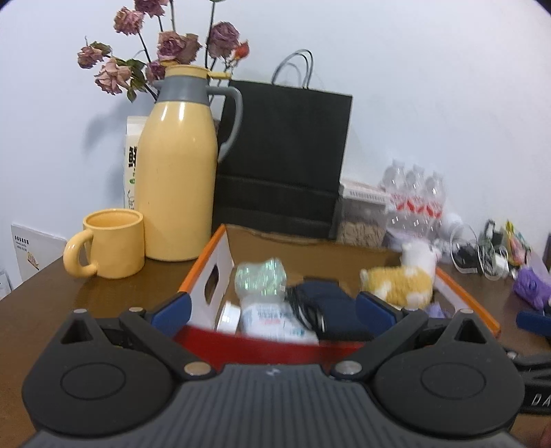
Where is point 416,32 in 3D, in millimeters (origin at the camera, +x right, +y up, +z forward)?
(392, 539, 464)

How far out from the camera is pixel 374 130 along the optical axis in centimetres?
56.5

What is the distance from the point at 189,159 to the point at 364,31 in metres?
0.551

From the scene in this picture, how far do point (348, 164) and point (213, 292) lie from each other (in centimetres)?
46.1

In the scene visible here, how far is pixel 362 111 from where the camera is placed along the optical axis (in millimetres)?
552

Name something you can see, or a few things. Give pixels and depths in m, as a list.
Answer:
- tall yellow jug (175, 172): 0.352 m
- yellow cup (110, 248): 0.294 m
- white bottle (265, 320): 0.224 m

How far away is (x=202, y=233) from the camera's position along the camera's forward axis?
0.416m

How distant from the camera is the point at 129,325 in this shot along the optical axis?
0.254 feet

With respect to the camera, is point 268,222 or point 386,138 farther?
point 386,138

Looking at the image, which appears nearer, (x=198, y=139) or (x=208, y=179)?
(x=198, y=139)

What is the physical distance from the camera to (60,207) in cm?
64.0

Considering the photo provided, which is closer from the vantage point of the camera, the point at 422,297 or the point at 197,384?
the point at 197,384

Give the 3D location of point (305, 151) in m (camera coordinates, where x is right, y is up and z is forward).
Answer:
(0.062, 0.153, 0.481)

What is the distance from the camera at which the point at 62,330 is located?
0.211 ft

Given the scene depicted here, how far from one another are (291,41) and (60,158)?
76.8cm

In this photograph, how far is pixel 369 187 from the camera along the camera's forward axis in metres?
0.517

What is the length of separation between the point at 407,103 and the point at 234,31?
0.453 meters

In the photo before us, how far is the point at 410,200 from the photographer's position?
564mm
